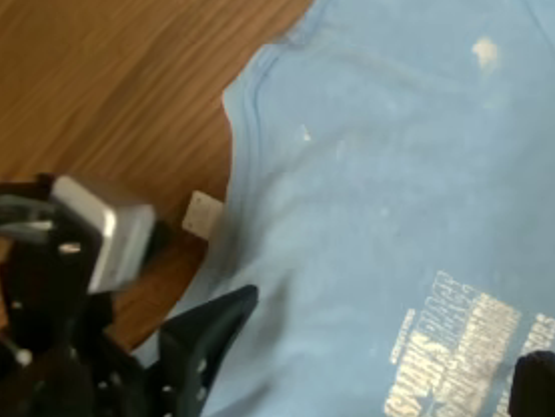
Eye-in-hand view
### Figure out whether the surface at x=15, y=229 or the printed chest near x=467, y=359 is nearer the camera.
When the printed chest near x=467, y=359 and the surface at x=15, y=229 are compared by distance to the camera, the closer is the surface at x=15, y=229.

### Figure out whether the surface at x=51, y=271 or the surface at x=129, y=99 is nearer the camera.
When the surface at x=129, y=99 and the surface at x=51, y=271 are compared by distance to the camera, the closer is the surface at x=51, y=271.

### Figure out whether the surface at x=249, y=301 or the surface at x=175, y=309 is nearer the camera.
When the surface at x=175, y=309 and the surface at x=249, y=301 are compared by distance to the camera, the closer is the surface at x=249, y=301.

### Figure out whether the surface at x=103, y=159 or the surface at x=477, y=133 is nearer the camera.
When the surface at x=477, y=133 and the surface at x=103, y=159 are compared by distance to the camera, the closer is the surface at x=477, y=133.

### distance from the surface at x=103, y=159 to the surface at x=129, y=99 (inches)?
In the real scene, the surface at x=103, y=159 and the surface at x=129, y=99 are separated by 1.8 in, point to point.

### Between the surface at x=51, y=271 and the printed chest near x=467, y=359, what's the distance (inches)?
The vector from the surface at x=51, y=271 to the printed chest near x=467, y=359 has a length of 9.0 in.

